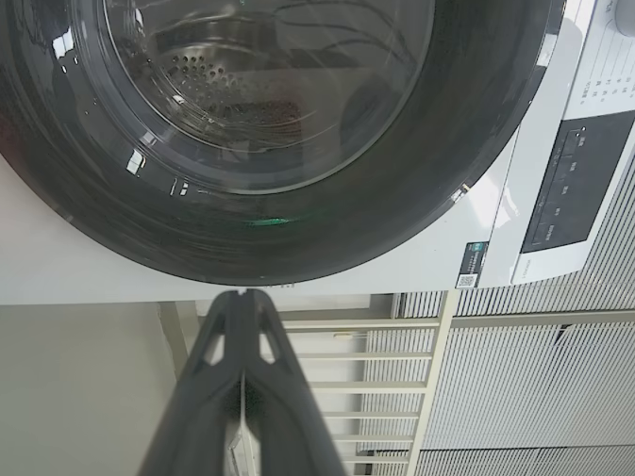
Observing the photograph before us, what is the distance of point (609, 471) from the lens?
2482 millimetres

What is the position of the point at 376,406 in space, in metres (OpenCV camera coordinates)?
(0.280, 0.796, 2.175)

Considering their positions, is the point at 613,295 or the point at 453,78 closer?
the point at 453,78

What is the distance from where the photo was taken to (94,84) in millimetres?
413

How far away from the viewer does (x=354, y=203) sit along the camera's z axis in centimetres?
45.8

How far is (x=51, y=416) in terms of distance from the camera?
0.831 m

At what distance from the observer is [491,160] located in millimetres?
432

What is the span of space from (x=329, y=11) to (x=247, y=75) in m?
0.092

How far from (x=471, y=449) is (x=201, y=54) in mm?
2479

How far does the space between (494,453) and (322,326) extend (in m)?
1.209

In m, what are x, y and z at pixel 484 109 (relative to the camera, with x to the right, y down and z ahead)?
(0.138, -0.106, 0.413)

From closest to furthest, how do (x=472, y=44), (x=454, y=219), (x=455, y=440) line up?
(x=472, y=44)
(x=454, y=219)
(x=455, y=440)

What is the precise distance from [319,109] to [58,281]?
0.366 meters

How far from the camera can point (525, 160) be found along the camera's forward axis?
0.489 metres

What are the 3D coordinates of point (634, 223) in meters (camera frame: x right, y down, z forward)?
(1.073, -0.044, 1.720)

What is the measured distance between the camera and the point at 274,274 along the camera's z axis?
1.564 feet

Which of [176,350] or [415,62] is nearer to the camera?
[415,62]

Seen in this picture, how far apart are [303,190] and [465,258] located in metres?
0.213

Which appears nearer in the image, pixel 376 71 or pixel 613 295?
pixel 376 71

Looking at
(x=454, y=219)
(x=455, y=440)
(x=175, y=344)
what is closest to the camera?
(x=454, y=219)

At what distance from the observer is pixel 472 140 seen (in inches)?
16.74

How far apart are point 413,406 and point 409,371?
218mm

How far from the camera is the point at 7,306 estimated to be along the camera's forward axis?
71.4cm
